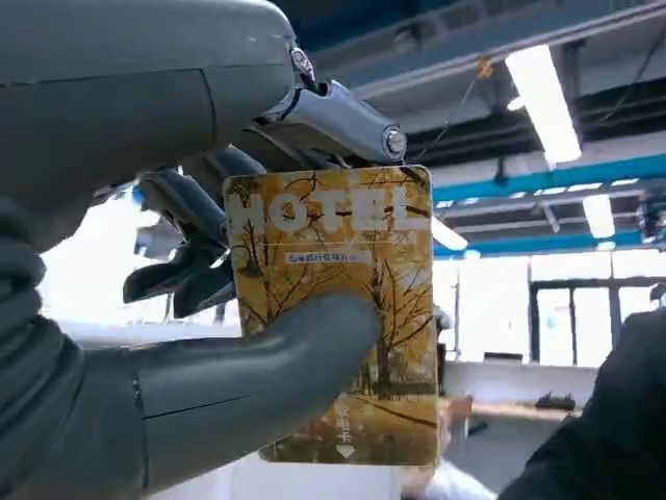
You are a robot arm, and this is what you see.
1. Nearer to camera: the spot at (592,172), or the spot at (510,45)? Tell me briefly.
It's the spot at (510,45).
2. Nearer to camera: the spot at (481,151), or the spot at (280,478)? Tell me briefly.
It's the spot at (280,478).
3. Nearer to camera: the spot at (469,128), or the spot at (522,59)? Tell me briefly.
It's the spot at (522,59).
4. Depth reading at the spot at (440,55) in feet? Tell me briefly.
I'd estimate 7.6 feet.
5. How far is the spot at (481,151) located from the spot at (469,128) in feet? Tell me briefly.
About 0.7 feet, straight-line.
